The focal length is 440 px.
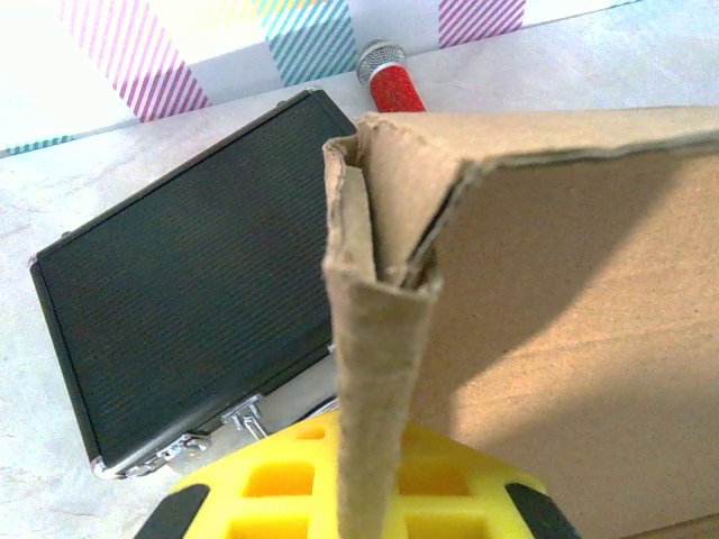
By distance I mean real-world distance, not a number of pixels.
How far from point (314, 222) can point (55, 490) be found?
306 mm

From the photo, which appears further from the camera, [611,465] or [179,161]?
[179,161]

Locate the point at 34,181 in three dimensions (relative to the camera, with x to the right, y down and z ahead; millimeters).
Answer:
(-364, -102, 498)

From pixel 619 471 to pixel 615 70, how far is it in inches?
16.37

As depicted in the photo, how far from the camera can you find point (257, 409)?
33.0cm

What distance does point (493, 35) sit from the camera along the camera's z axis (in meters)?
0.469

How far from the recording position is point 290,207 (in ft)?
1.136

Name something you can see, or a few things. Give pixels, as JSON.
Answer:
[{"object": "brown cardboard", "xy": [539, 326]}]

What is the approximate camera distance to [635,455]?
0.144 meters

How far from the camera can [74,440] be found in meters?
0.371

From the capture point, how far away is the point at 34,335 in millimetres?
418

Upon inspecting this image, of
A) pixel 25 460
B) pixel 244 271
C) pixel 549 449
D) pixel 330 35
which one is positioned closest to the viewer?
pixel 549 449

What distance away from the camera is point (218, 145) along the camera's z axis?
0.380 meters

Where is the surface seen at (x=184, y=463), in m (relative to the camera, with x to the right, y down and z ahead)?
(-0.133, 0.153, 0.347)

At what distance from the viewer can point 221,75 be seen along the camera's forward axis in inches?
18.63

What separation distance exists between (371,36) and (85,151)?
0.346 meters

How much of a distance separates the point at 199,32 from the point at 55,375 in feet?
1.151

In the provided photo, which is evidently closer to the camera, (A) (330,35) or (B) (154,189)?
(B) (154,189)
